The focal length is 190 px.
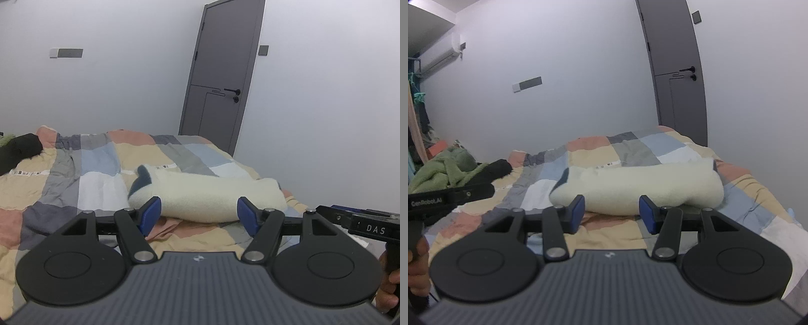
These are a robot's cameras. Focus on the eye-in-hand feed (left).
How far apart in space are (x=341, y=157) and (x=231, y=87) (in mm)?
1064

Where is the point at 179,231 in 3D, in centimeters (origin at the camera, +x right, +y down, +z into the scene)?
(-5.0, 18.5, 43.6)

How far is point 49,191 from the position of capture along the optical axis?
40.7 cm

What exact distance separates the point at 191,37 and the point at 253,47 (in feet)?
3.06

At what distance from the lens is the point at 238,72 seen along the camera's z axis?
4.733 feet

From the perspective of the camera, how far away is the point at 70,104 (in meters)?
1.47

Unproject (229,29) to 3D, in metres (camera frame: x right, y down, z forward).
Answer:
(0.289, -1.227, 1.467)

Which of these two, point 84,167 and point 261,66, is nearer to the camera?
point 84,167

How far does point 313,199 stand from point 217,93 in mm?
1236

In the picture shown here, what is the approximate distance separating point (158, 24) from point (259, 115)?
4.791ft

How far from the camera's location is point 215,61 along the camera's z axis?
1.67 meters

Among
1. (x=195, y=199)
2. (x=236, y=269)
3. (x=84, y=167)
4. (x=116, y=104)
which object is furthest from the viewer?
(x=116, y=104)

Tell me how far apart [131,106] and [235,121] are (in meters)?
1.11

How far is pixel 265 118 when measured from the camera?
49.20 inches

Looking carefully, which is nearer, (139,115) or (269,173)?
(269,173)

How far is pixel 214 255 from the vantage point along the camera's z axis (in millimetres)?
60

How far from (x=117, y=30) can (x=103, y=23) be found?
17.9 cm

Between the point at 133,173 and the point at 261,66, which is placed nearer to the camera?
the point at 133,173

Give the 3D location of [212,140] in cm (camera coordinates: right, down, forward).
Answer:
(13.0, -15.9, 178.5)

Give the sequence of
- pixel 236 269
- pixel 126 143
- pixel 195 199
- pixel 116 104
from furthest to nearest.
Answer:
1. pixel 116 104
2. pixel 126 143
3. pixel 195 199
4. pixel 236 269

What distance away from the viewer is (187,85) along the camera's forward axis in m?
2.08

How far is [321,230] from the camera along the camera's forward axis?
0.07m

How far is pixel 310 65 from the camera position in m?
0.91
